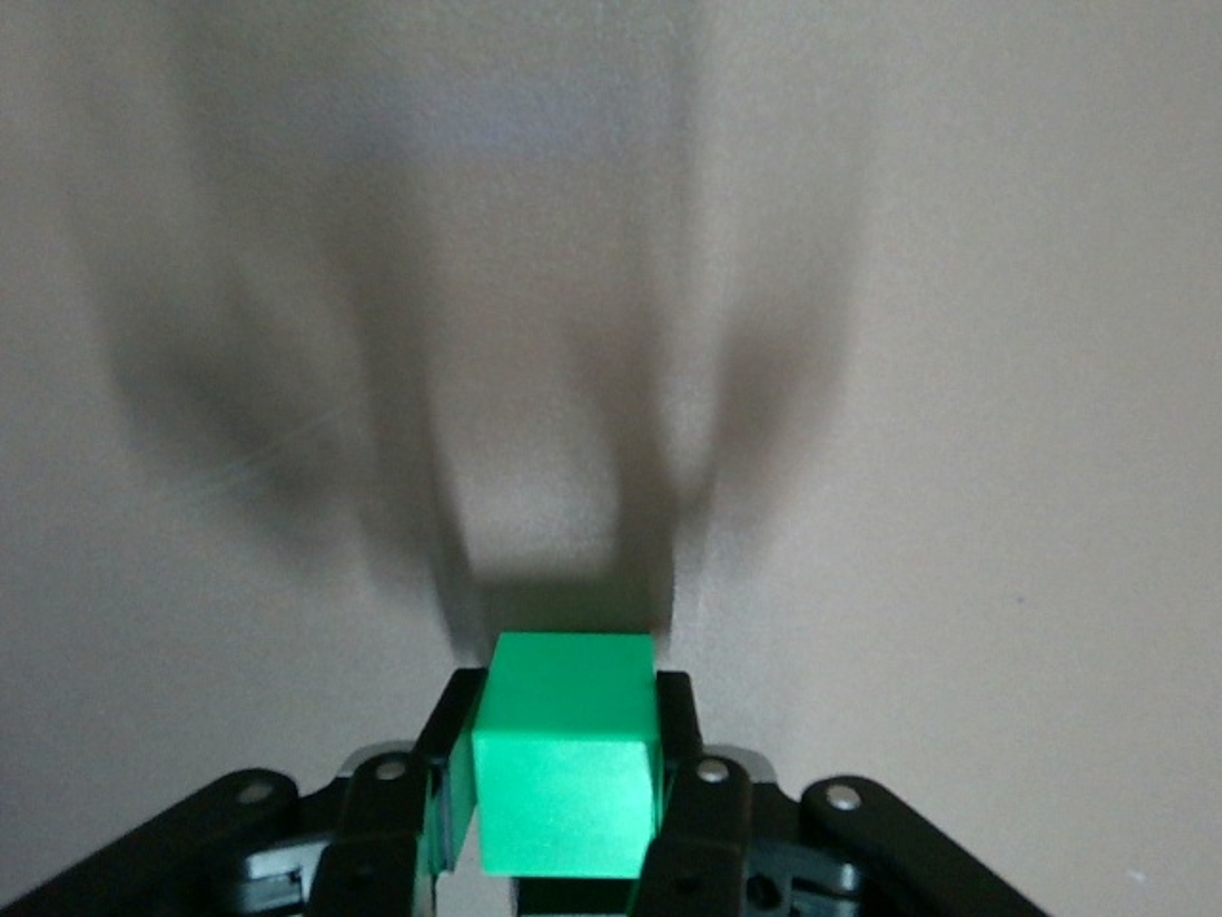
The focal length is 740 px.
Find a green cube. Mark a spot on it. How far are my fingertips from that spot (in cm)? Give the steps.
Where the fingertips would meet: at (570, 746), depth ≈ 16.4 cm
Green cube: at (568, 755), depth ≈ 12.9 cm
Ahead = object depth - fingertip depth = 12.9 - 16.4 = -3.5 cm
Right of the fingertips ≈ 0.2 cm
Down from the fingertips ≈ -1.2 cm
Distance = √(ahead² + right² + down²) = √((-3.5)² + 0.2² + (-1.2)²) = 3.7 cm
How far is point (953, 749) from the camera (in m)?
0.189
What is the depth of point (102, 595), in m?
0.163
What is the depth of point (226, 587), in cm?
16.3
